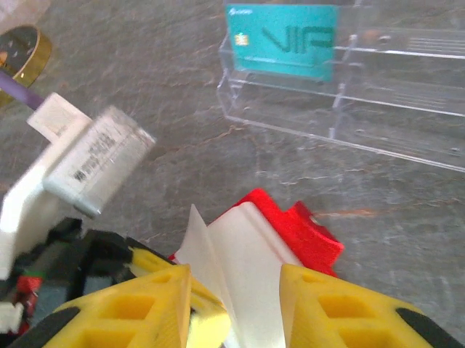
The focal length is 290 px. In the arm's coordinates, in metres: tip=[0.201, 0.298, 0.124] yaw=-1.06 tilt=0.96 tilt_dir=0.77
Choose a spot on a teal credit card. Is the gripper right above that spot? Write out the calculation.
Teal credit card: pixel (278, 39)
Going straight down, the gripper lands at: (294, 295)
Error right in the image: about 0.015 m (measured parallel to the ground, though from here the point appears left of the landing spot)
Error up in the image: about 0.174 m
Image right, in the arm's axes = (cos(yaw), sin(yaw)) = (cos(-1.06), sin(-1.06)) = (0.489, -0.872)
Image up, in the arm's axes = (-sin(yaw), cos(yaw)) = (0.872, 0.489)
Move = error right * image right + error up * image up = 0.015 * (0.489, -0.872) + 0.174 * (0.872, 0.489) = (0.159, 0.072) m
New position = tip + move = (0.201, 0.298) + (0.159, 0.072) = (0.360, 0.370) m
Distance to move = sqrt(0.159^2 + 0.072^2) = 0.175 m
Lined up (within 0.02 m)? 0.175 >= 0.02, so no
